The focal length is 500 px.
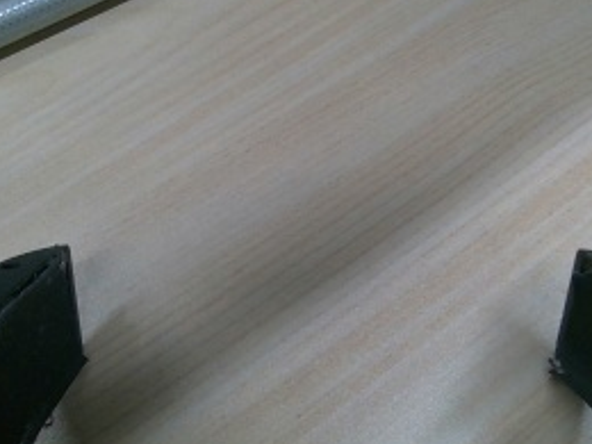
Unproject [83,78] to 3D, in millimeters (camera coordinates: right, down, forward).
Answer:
(-58, -39, 134)

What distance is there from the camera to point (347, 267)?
0.112 meters

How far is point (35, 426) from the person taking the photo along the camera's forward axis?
0.238 ft

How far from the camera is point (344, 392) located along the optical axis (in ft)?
0.326

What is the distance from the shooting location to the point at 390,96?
5.36 inches

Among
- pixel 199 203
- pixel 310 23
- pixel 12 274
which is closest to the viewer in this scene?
pixel 12 274

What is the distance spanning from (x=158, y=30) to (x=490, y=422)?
132 mm

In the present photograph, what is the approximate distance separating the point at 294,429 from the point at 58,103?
102mm

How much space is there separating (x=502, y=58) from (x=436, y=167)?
0.044m

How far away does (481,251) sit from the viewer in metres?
0.116

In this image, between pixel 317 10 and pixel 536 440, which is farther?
pixel 317 10

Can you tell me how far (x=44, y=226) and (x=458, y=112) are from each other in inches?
4.27

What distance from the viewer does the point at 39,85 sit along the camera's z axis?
0.433 feet

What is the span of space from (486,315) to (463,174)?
3.6cm

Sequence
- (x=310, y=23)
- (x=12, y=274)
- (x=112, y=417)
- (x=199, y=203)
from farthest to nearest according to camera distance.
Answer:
(x=310, y=23), (x=199, y=203), (x=112, y=417), (x=12, y=274)

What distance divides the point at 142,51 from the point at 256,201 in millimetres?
59

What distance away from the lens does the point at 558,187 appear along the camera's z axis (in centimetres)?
12.5

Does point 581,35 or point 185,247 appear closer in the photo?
point 185,247

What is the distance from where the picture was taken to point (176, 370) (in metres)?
0.100

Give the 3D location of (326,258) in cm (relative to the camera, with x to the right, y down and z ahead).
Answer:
(0.7, 0.8, 11.3)

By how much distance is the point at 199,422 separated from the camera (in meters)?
0.095

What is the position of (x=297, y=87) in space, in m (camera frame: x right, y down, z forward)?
(0.000, -0.036, 0.136)
